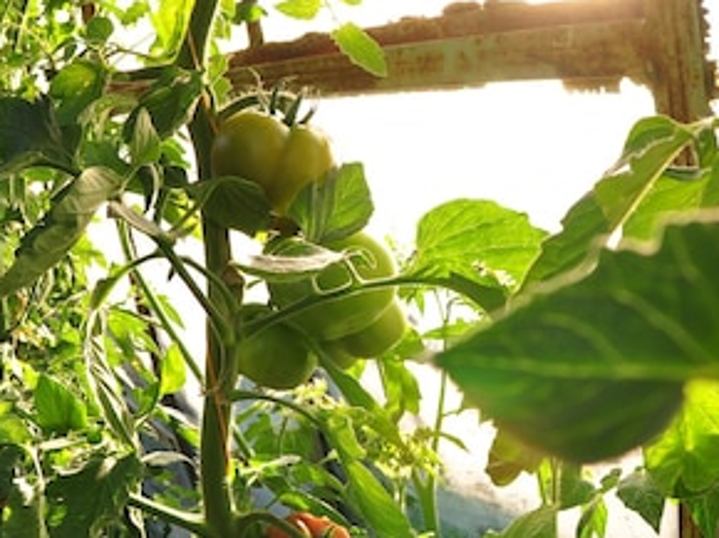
[request] What's the green tomato near (335, 286)'s width?
[A] 33 millimeters [B] 67 millimeters
[reply] B
[request] What's farther from the viewpoint: the green tomato near (335, 286) or the green leaf near (621, 338)?
[A] the green tomato [B] the green leaf
[reply] A
